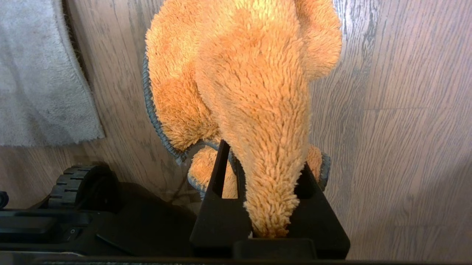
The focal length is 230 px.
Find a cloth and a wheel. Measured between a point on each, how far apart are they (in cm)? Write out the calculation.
Cloth: at (48, 111), depth ≈ 46.5 cm
Wheel: at (84, 190), depth ≈ 44.3 cm
Gap in the image plane ≈ 17.5 cm
Depth gap = 46.5 − 44.3 = 2.2 cm
Distance = √(gap in the image plane² + depth gap²) = √(17.5² + 2.2²) = 17.6 cm
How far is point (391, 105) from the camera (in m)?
0.457
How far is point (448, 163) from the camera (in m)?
0.510
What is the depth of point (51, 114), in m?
0.466
